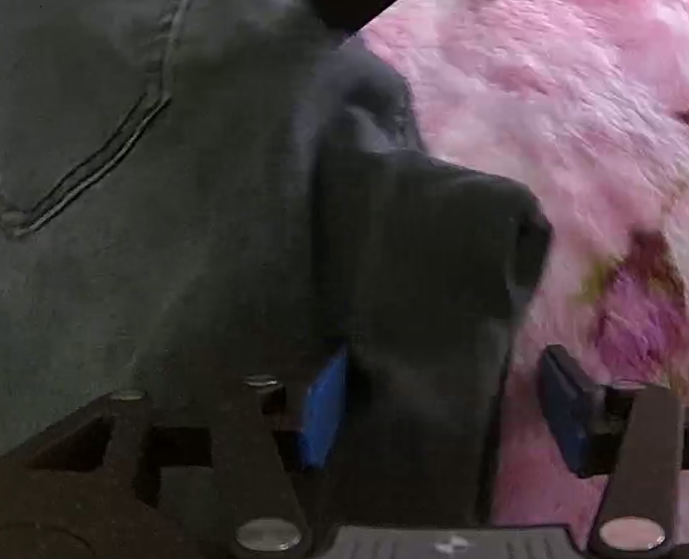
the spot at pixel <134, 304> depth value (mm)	161
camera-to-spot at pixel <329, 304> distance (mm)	157
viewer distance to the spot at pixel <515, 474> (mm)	151
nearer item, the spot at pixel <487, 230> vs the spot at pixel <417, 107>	spot at pixel <487, 230>
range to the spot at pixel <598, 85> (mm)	196
